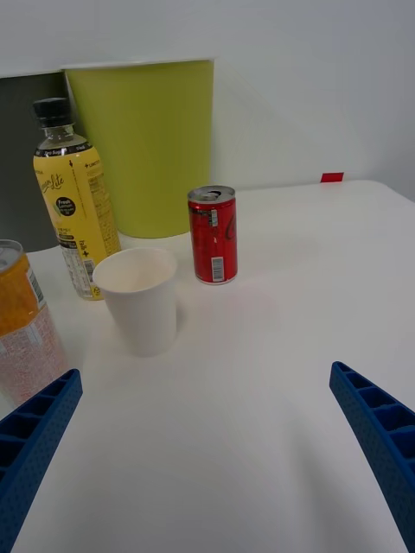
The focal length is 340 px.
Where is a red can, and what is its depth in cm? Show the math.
Location: (213, 233)
Endpoints: (210, 185), (216, 283)
Span in the image = sqrt((216 - 210)^2 + (283 - 185)^2) = 98 px
Actual span: about 11.1 cm
Distance = focal length * actual span / span in the image = 340 * 11.1 / 98 = 38.5 cm
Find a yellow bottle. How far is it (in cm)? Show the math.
Location: (75, 217)
Endpoints: (47, 207), (106, 188)
Span in the image = sqrt((106 - 47)^2 + (207 - 188)^2) = 62 px
Actual span: about 6.1 cm
Distance = focal length * actual span / span in the image = 340 * 6.1 / 62 = 33.5 cm
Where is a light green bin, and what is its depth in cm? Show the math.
Location: (148, 143)
Endpoints: (139, 66), (150, 237)
Span in the image = sqrt((150 - 139)^2 + (237 - 66)^2) = 171 px
Actual span: about 22.4 cm
Distance = focal length * actual span / span in the image = 340 * 22.4 / 171 = 44.5 cm
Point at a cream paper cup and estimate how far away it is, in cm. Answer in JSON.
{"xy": [137, 299], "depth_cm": 26.7}
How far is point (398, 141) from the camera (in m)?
0.638
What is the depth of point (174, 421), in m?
0.255
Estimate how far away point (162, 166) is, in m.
0.458
